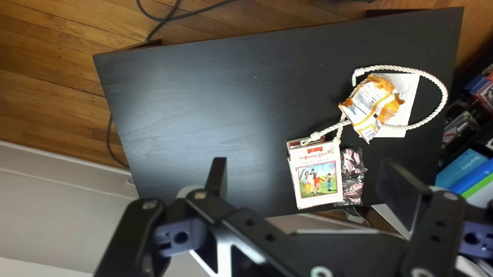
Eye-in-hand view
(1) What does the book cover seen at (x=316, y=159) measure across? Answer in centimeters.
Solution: 13.2
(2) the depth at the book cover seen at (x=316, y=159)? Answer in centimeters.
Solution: 76.6
